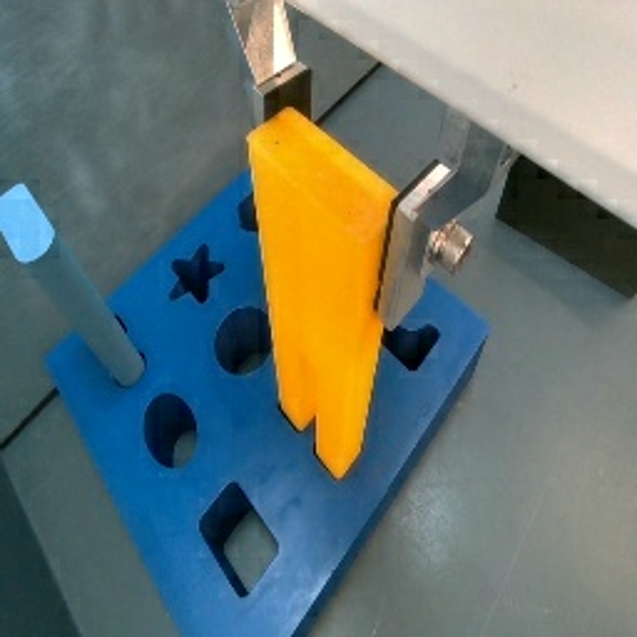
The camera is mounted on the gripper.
Distance of the surface at <113, 603> relative to the surface at <140, 53> in cm? Leave out the unit. 34.0
Find the depth of the surface at <113, 603>. In cm, please. Leave out the unit. 25.7
Could you check if the surface at <299, 389> is closer to the camera than 30 cm? Yes
